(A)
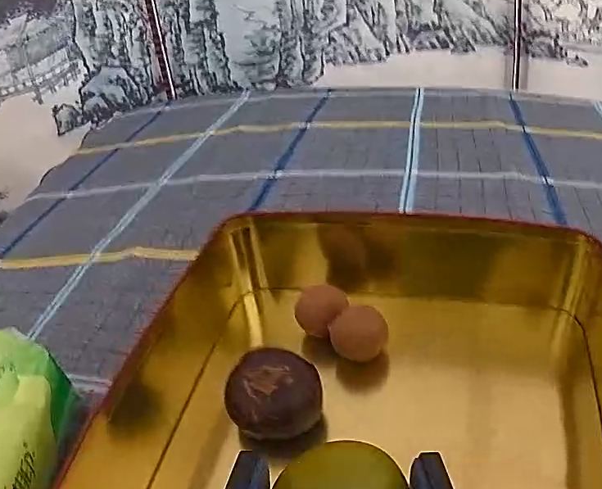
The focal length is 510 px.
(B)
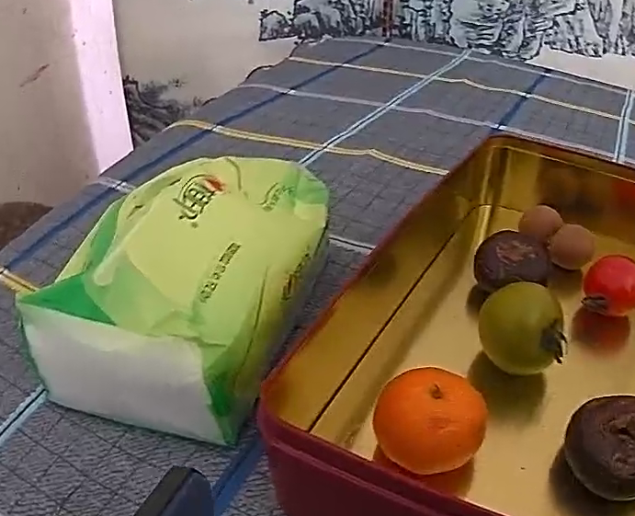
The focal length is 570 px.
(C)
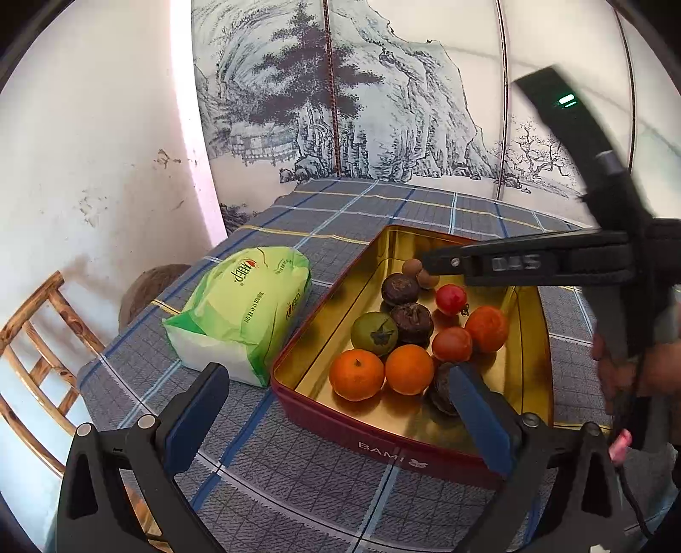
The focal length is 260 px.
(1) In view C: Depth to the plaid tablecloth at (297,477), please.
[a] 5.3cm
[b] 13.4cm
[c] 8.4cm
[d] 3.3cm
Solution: [b]
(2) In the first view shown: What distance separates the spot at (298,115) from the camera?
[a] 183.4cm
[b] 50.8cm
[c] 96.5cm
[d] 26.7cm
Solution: [b]
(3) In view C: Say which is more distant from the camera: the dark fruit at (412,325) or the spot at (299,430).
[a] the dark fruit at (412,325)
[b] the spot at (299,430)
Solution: [a]
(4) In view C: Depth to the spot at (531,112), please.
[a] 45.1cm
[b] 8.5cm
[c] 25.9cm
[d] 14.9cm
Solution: [a]
